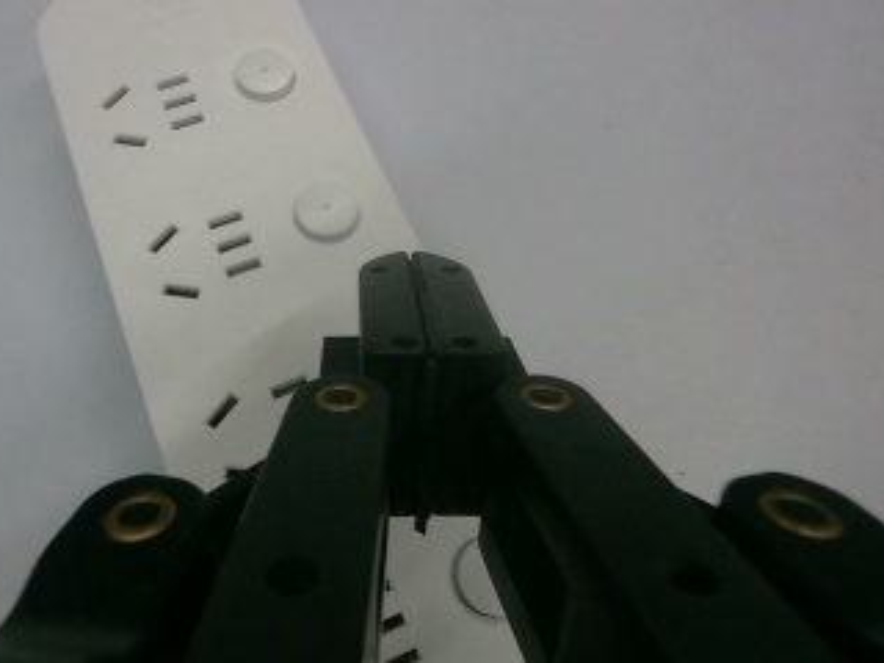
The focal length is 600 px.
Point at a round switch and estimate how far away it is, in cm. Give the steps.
Position in the image: (327, 214)
Endpoints: (296, 209), (357, 209)
Size in pixels = 357 − 296 = 61 px
Physical size ≈ 1.4 cm
Distance = focal length × physical size ÷ size in pixels = 600 × 1.4 ÷ 61 = 13.8 cm
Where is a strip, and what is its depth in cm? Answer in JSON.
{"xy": [197, 194], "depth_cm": 14.1}
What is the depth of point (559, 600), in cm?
6.5
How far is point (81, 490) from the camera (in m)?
0.15
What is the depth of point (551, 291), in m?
0.17
